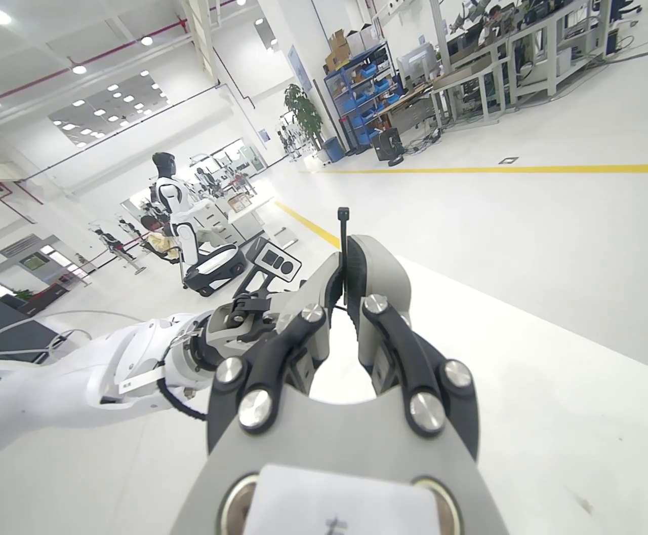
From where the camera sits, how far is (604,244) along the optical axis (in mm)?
1102

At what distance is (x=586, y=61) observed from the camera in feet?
8.63

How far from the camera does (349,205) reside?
303.9 cm

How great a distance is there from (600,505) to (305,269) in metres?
2.08

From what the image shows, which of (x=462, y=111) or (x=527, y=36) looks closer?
(x=527, y=36)

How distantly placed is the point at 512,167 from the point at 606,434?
2.29m

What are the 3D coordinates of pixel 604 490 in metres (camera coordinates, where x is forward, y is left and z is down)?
(0.221, -0.263, 0.242)

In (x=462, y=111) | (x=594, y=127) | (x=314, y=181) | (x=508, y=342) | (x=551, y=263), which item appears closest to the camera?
(x=508, y=342)

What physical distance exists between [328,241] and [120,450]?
2152 mm

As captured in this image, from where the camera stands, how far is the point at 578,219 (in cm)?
127.8

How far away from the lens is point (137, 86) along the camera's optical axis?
18.270 ft

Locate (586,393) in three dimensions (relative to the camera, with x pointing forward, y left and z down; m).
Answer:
(0.283, -0.306, 0.180)

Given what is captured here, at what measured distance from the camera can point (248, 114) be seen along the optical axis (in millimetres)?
6339

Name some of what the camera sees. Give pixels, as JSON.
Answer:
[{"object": "zip tie", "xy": [343, 223]}]

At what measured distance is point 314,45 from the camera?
4458 millimetres

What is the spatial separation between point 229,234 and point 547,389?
382.3 centimetres

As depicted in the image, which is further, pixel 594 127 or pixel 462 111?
pixel 462 111

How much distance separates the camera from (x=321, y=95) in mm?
4796
